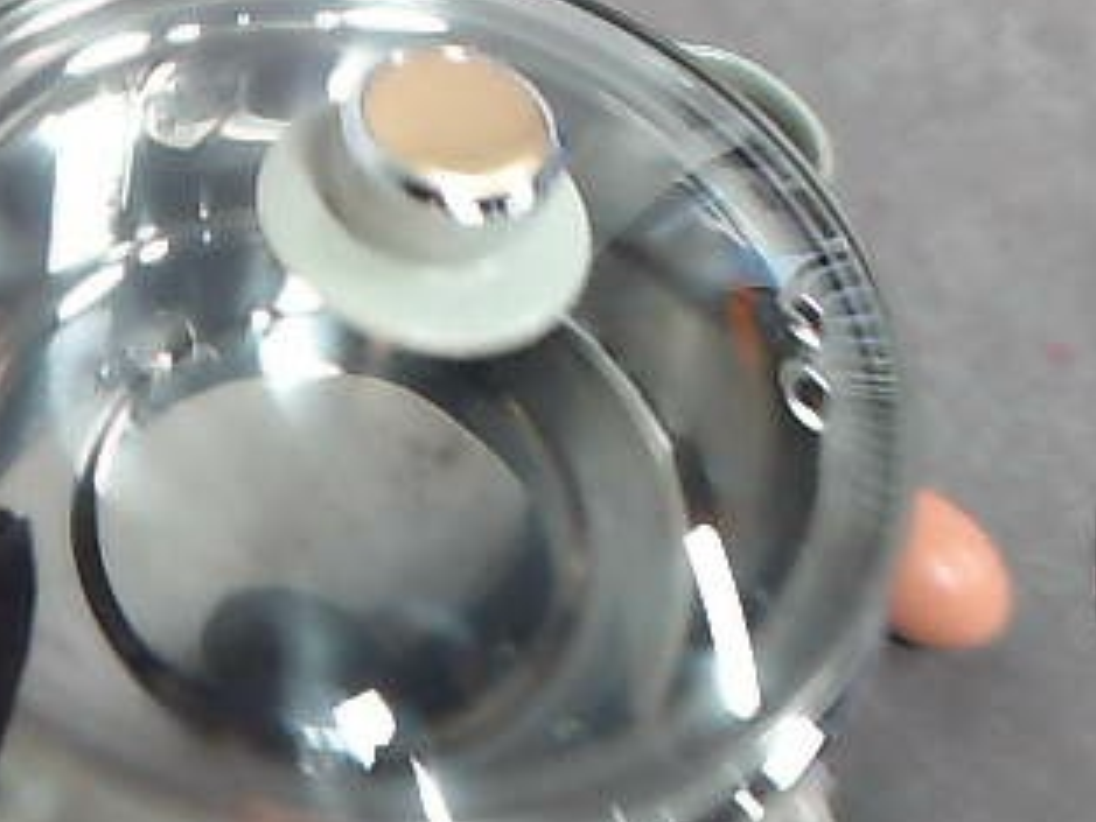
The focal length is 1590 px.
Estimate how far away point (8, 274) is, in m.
0.380
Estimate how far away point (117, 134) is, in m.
0.399
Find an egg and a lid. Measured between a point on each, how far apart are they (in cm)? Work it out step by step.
Egg: at (950, 582), depth ≈ 47.9 cm
Lid: at (369, 526), depth ≈ 46.3 cm
Difference across the image ≈ 17.4 cm
Depth difference = 47.9 − 46.3 = 1.6 cm
Straight-line distance = √(difference across the image² + depth difference²) = √(17.4² + 1.6²) = 17.5 cm
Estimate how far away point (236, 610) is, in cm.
43.2
